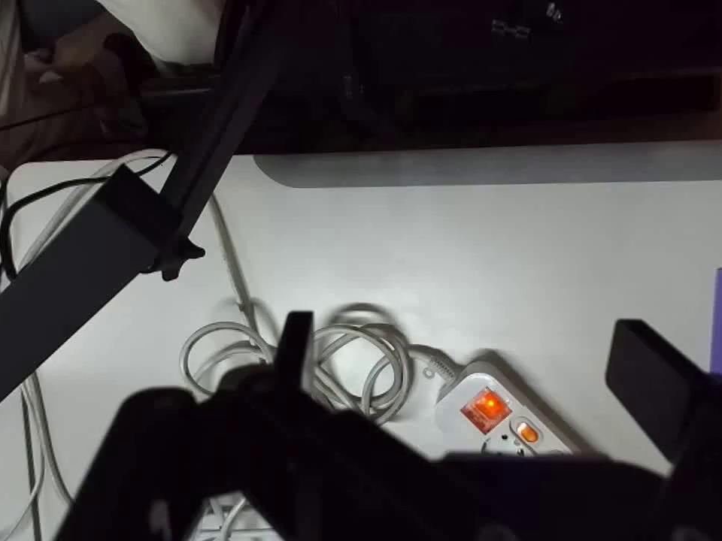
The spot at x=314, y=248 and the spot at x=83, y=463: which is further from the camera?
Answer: The spot at x=83, y=463.
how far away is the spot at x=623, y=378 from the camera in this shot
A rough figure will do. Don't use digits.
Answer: One hundred fifty-three millimetres.
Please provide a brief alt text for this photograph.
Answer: A dark robotic gripper is positioned above a white surface holding a power strip and coiled cables.
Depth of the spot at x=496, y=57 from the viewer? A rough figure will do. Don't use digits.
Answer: Five hundred twenty-three millimetres.
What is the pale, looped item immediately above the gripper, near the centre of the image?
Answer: It is a coiled light-coloured electrical cable.
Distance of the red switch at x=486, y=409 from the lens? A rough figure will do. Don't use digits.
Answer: Five hundred eleven millimetres.
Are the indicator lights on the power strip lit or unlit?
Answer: Lit
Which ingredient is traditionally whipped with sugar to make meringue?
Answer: Egg whites
